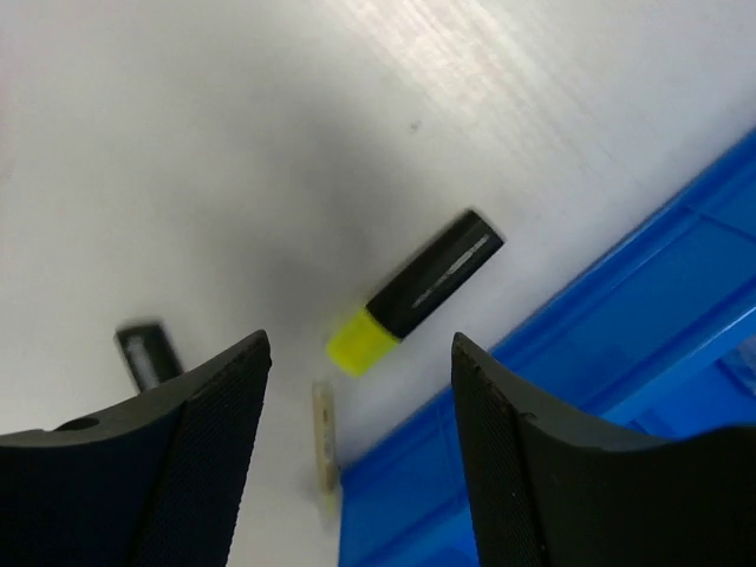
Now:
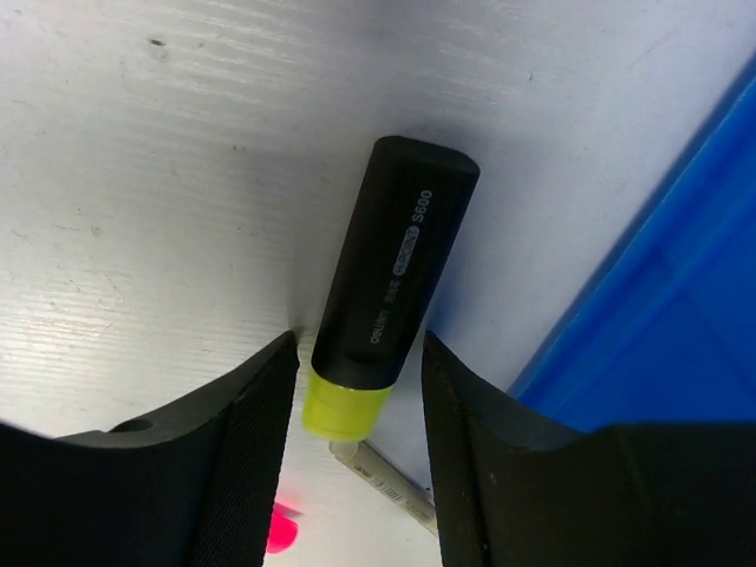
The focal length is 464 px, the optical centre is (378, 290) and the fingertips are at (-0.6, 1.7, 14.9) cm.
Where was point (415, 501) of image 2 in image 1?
[333, 464]
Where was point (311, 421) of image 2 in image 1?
[341, 346]
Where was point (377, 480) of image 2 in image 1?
[327, 430]
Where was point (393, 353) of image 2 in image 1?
[416, 319]
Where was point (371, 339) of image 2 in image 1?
[413, 304]
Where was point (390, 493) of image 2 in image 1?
[327, 448]
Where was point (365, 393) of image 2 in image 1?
[384, 339]
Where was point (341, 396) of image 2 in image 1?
[374, 332]
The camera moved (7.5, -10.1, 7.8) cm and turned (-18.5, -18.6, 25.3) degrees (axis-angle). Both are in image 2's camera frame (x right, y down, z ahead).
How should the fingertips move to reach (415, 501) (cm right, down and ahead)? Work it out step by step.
In image 1: (333, 464)
Lens distortion: small
Without the rotation = (333, 464) rotated by (18.5, 18.6, -25.3) degrees = (526, 283)
Shift in y = 283 − 501 = -218 px
Pixels from centre = 283 − 290 = -7 px
Depth = (focal length × move down − pixels from centre × move ahead) / shift = (464 × (-10.1) − (-7) × 7.8) / (-218) = (-4686.4 − (-54.6)) / (-218) = -4631.8 / (-218) = 21.2 cm
Right of the camera = (x − centre x) × depth / focal length = (415 − 378) × 21.2 / 464 = 1.7 cm
Down from the camera = (y − centre y) × depth / focal length = (501 − 290) × 21.2 / 464 = 9.6 cm
From the fingertips = (right, down, depth) − fingertips = (1.7, 9.6, 21.2) − (-0.6, 1.7, 14.9) = (2.3, 7.9, 6.3) cm
Would the fingertips close on that exact spot? no
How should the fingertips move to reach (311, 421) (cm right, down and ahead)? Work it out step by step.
In image 1: (341, 346)
Lens distortion: small
Without the rotation = (341, 346) rotated by (18.5, 18.6, -25.3) degrees = (486, 174)
Shift in y = 174 − 421 = -247 px
Pixels from centre = 174 − 290 = -116 px
Depth = (focal length × move down − pixels from centre × move ahead) / shift = (464 × (-10.1) − (-116) × 7.8) / (-247) = (-4686.4 − (-904.8)) / (-247) = -3781.6 / (-247) = 15.3 cm
Right of the camera = (x − centre x) × depth / focal length = (311 − 378) × 15.3 / 464 = -2.2 cm
Down from the camera = (y − centre y) × depth / focal length = (421 − 290) × 15.3 / 464 = 4.3 cm
From the fingertips = (right, down, depth) − fingertips = (-2.2, 4.3, 15.3) − (-0.6, 1.7, 14.9) = (-1.6, 2.6, 0.4) cm
Would the fingertips close on that exact spot? no
